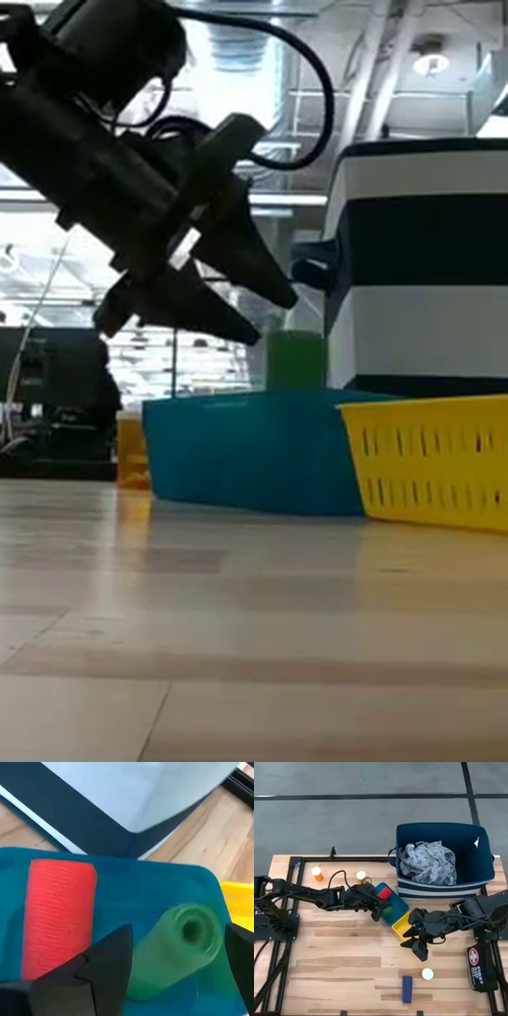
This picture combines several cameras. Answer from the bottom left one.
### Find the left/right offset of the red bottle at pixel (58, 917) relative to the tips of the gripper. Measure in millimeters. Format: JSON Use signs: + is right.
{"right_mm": -76}

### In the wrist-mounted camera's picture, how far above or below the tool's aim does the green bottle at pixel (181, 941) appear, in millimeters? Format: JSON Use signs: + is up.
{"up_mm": -11}

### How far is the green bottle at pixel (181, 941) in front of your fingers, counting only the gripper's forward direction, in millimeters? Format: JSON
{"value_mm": 9}

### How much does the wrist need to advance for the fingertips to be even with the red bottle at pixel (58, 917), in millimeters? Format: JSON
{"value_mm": 35}

